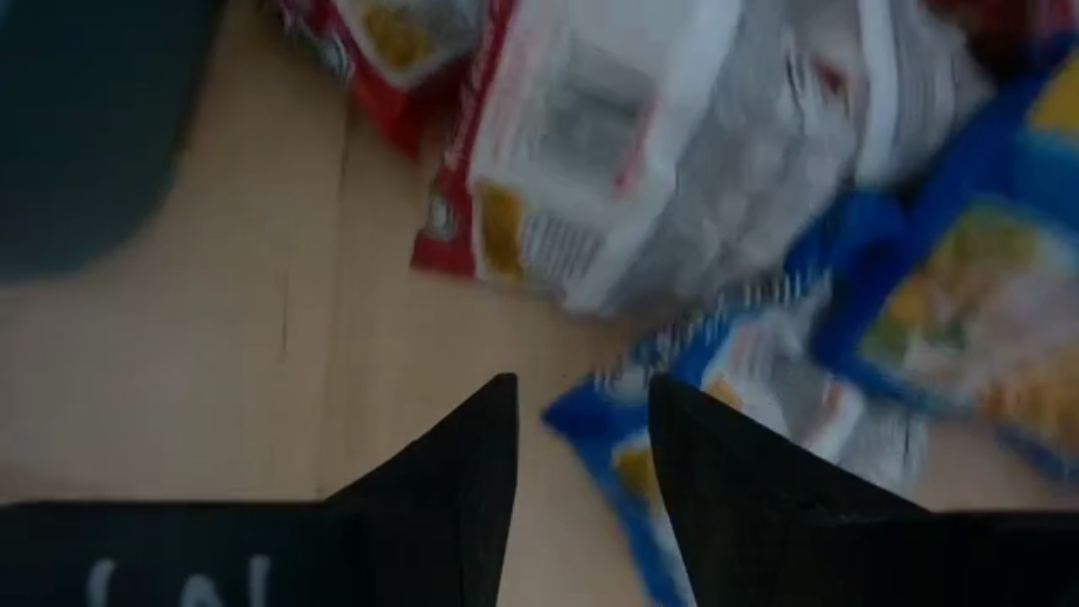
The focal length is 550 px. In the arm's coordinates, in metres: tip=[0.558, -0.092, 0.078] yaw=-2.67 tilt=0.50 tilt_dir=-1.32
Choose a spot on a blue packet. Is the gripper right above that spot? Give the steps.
Blue packet: at (628, 418)
Going straight down, the gripper lands at: (583, 402)
Offset right in the picture ~ 0.010 m
Offset up in the picture ~ -0.003 m
Picture right, in the arm's axes = (cos(yaw), sin(yaw)) = (cos(-2.67), sin(-2.67)) = (-0.891, -0.454)
Picture up, in the arm's axes = (-sin(yaw), cos(yaw)) = (0.454, -0.891)
Move = offset right * picture right + offset up * picture up = 0.010 * (-0.891, -0.454) + (-0.003) * (0.454, -0.891) = (-0.010, -0.002) m
New position = tip + move = (0.558, -0.092) + (-0.010, -0.002) = (0.548, -0.094) m
Distance to move = sqrt((-0.010)**2 + (-0.002)**2) = 0.010 m
Lined up (within 0.02 m)? 0.010 < 0.02, so yes
